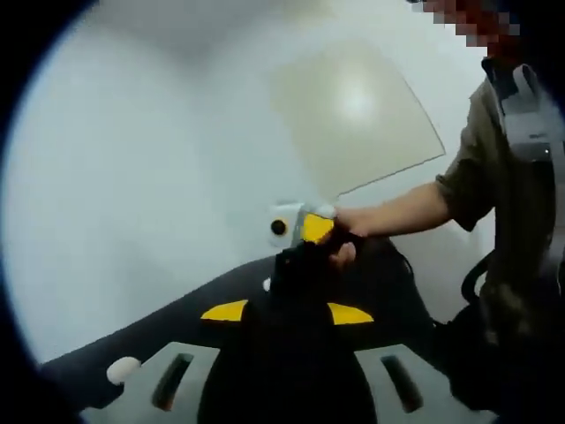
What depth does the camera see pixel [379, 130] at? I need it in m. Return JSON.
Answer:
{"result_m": 0.633}
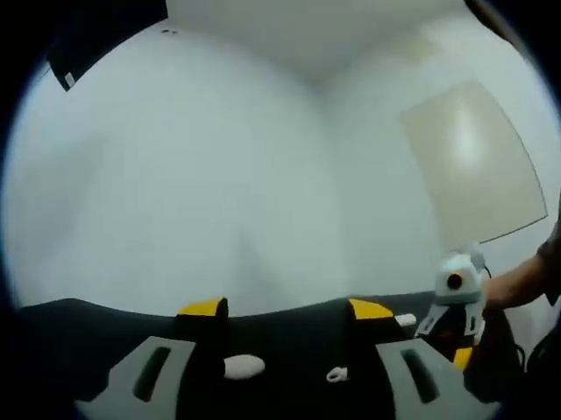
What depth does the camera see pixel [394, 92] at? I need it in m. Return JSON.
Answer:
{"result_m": 0.750}
